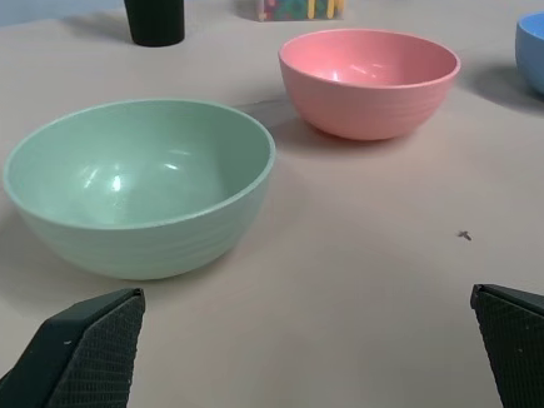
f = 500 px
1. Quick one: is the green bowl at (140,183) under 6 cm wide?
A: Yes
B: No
B: No
